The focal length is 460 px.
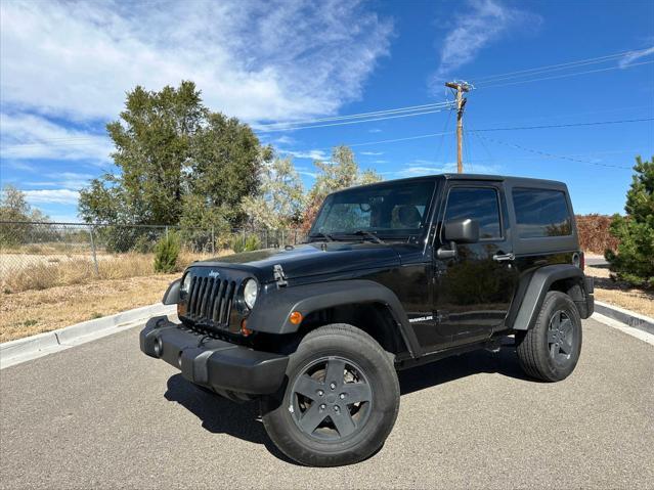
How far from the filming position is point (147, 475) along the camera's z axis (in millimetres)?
2819

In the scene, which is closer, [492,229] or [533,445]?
[533,445]

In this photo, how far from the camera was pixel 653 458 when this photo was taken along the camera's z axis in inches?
117

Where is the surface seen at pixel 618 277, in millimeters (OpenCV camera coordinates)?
(7103, 796, 11267)

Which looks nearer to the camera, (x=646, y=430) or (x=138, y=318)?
(x=646, y=430)

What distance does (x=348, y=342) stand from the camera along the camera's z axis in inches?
115

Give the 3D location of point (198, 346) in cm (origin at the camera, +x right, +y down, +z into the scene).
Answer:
(-85, 66, 304)

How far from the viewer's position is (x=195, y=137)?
102ft

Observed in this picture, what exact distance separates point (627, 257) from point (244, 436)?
1019cm

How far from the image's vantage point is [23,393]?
430 centimetres

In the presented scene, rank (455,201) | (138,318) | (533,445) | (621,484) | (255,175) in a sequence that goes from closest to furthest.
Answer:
(621,484)
(533,445)
(455,201)
(138,318)
(255,175)

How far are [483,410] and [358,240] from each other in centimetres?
172

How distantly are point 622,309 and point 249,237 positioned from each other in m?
17.8

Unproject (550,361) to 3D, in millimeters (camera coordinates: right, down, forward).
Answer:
(2107, 1101, 4370)

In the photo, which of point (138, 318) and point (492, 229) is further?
point (138, 318)

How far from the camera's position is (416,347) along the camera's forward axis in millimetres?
3315

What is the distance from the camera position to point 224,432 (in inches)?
136

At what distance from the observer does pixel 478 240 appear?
3794 mm

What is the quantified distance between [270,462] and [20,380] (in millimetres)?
3230

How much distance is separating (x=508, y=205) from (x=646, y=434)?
81.2 inches

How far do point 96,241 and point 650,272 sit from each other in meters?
15.0

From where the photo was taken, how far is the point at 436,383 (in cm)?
449

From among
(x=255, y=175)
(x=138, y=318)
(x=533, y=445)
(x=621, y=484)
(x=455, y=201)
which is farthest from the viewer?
(x=255, y=175)
